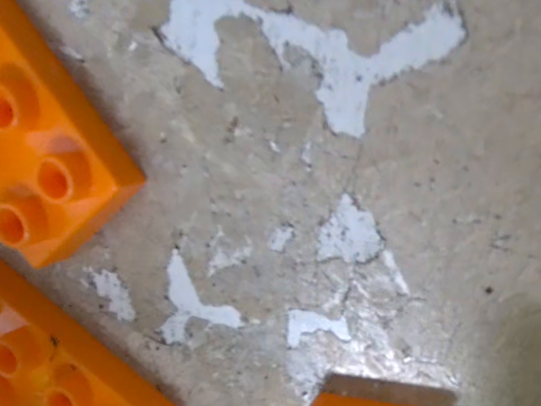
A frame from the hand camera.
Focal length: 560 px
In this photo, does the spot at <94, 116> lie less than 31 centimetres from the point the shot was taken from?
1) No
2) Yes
2)
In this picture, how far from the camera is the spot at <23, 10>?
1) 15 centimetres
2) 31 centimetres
1)
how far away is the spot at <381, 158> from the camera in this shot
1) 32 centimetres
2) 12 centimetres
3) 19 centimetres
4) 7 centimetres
2)
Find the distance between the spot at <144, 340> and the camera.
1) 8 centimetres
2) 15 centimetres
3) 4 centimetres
2)
